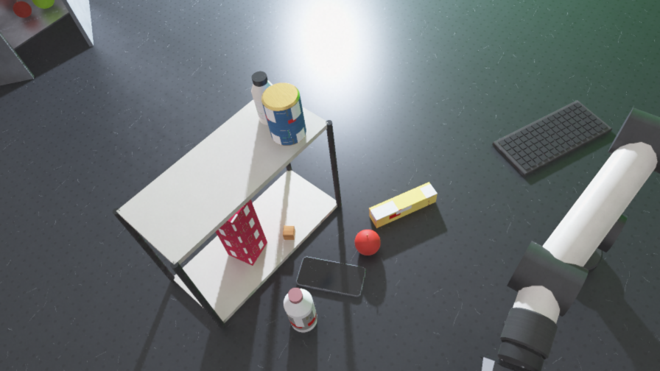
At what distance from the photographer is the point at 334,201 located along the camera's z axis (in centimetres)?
127.0

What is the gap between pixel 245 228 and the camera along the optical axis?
1.079m

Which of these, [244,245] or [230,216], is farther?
[244,245]

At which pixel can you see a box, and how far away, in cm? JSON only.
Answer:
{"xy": [243, 235], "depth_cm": 108.0}

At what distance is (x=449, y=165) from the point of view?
1321 mm

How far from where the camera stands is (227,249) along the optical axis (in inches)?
46.11

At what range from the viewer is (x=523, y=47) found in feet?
5.135

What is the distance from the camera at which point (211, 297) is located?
3.753 ft

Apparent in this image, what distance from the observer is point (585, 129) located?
133.6cm

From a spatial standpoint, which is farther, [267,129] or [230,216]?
[267,129]

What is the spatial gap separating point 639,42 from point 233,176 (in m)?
1.374

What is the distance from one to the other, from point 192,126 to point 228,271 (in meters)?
0.524

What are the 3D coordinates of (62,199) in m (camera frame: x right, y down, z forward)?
(-0.749, 0.040, 1.362)

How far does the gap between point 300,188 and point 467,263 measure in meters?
0.469

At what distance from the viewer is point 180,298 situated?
1.162 m

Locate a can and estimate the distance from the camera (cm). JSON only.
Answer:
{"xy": [284, 113], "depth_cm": 90.8}

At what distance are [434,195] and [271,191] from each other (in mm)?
429

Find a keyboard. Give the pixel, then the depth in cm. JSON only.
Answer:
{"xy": [551, 138], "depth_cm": 132.5}

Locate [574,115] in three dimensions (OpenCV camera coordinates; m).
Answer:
(0.687, -0.195, 1.363)

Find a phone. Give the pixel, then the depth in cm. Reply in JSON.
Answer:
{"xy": [331, 277], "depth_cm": 115.2}

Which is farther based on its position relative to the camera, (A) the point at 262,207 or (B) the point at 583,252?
(A) the point at 262,207
